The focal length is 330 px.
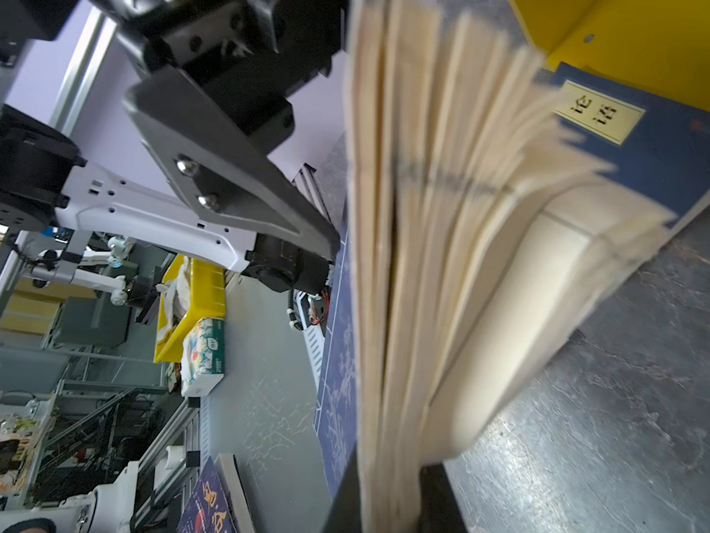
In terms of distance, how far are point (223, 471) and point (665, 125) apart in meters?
0.706

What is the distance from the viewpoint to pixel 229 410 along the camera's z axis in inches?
27.10

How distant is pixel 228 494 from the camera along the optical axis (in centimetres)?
53.5

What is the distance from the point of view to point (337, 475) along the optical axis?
145 millimetres

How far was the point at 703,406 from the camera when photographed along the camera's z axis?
20.3cm

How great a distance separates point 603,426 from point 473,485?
5.05 inches

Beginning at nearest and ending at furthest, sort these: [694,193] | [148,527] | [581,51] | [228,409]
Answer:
1. [694,193]
2. [581,51]
3. [228,409]
4. [148,527]

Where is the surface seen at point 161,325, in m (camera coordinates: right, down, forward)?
(-0.502, 0.145, 0.919)

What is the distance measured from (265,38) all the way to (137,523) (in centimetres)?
101.4

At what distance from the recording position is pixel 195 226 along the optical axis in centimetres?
41.9

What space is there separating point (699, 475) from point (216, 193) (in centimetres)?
33.4

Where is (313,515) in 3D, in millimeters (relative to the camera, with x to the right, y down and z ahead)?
(-51, 305, 438)

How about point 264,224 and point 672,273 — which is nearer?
point 264,224

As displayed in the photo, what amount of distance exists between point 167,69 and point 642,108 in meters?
0.349

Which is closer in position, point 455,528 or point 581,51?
point 455,528

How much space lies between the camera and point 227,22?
14.2cm

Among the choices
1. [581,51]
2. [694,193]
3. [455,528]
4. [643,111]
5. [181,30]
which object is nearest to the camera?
[455,528]

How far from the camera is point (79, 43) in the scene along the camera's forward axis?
556 mm

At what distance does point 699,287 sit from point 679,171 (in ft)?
0.279

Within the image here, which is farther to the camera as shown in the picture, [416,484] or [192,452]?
[192,452]

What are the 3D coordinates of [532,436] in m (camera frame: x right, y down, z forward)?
(0.159, 0.141, 0.277)

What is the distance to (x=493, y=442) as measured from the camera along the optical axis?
11.81 inches

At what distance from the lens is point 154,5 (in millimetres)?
141
